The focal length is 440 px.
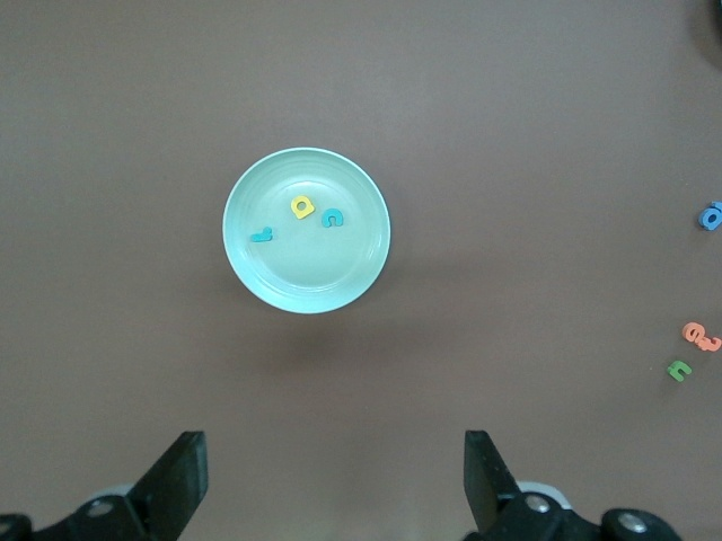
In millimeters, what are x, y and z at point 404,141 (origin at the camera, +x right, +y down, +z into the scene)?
(48, -160, 522)

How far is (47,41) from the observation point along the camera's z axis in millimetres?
491

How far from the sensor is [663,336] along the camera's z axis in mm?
581

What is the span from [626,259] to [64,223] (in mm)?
708

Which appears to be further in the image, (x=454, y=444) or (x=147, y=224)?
(x=454, y=444)

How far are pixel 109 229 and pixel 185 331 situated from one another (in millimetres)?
157

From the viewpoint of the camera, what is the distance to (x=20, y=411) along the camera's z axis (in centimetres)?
58.8

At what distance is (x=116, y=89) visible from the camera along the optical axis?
50.3cm

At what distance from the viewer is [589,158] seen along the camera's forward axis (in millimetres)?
529

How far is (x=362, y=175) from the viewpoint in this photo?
0.505 metres

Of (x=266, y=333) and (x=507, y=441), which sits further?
(x=507, y=441)

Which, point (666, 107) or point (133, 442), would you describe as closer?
point (666, 107)

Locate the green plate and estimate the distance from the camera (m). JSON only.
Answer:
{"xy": [318, 283], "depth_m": 0.552}

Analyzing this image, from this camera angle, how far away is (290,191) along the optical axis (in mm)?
528

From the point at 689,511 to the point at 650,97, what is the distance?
0.590 m

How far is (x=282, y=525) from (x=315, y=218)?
1.483 ft

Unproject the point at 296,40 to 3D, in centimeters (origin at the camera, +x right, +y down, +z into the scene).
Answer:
(-7.8, -26.9, 49.5)

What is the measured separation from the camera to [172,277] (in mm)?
552
